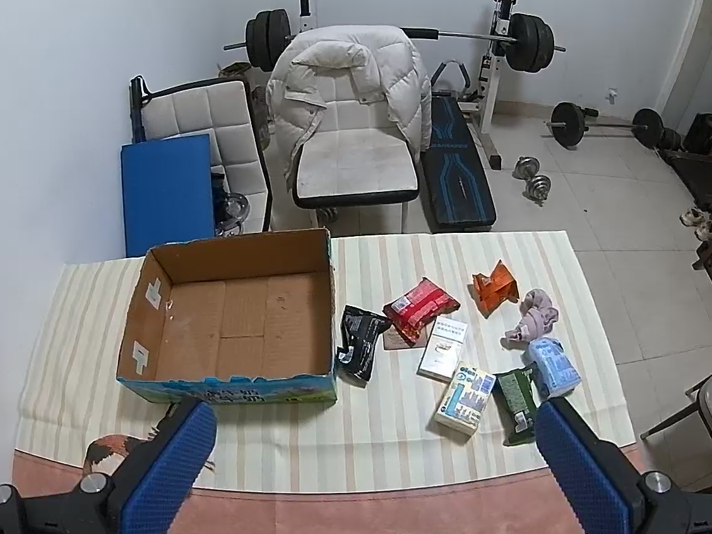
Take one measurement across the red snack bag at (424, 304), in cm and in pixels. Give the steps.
Actual size ≈ 10.2 cm
Edges: (396, 326), (443, 290)
Apparent size = √((443 - 396)² + (326 - 290)²) = 59 px
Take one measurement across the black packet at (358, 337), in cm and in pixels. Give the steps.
Actual size ≈ 10.7 cm
Edges: (346, 371), (369, 311)
Apparent size = √((369 - 346)² + (371 - 311)²) = 64 px
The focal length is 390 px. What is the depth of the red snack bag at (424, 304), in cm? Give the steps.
Depth = focal length × actual size / apparent size = 390 × 10.2 / 59 = 67.4 cm
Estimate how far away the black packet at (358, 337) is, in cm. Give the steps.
Depth = focal length × actual size / apparent size = 390 × 10.7 / 64 = 65.2 cm
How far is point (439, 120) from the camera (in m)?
1.874
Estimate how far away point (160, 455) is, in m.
0.081
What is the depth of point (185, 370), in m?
0.581
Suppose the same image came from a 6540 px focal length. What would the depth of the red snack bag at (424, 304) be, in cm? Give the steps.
Depth = focal length × actual size / apparent size = 6540 × 10.2 / 59 = 1130.6 cm
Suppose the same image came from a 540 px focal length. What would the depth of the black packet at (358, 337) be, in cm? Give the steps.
Depth = focal length × actual size / apparent size = 540 × 10.7 / 64 = 90.3 cm
